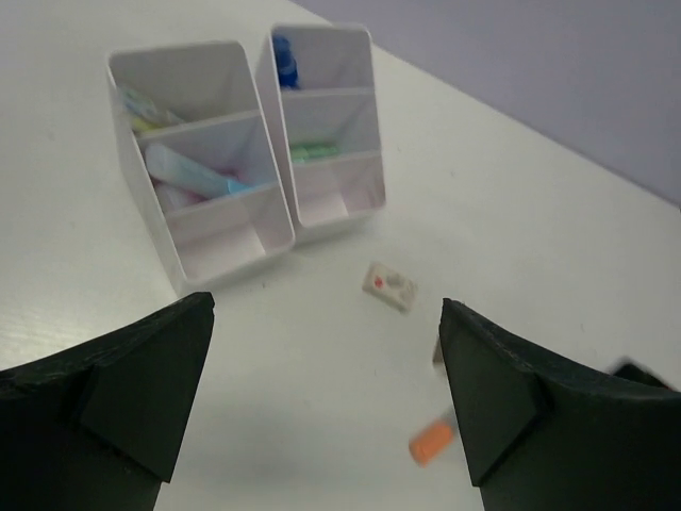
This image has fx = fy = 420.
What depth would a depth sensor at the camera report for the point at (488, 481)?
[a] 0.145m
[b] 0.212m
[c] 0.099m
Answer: c
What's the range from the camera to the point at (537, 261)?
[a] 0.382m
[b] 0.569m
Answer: b
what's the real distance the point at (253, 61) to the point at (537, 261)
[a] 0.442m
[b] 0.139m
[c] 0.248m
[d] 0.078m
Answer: a
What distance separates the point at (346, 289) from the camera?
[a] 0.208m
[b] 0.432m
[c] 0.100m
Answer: b
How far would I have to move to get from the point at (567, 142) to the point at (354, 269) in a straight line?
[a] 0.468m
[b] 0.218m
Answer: a
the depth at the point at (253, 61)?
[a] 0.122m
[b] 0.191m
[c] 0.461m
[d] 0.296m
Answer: c
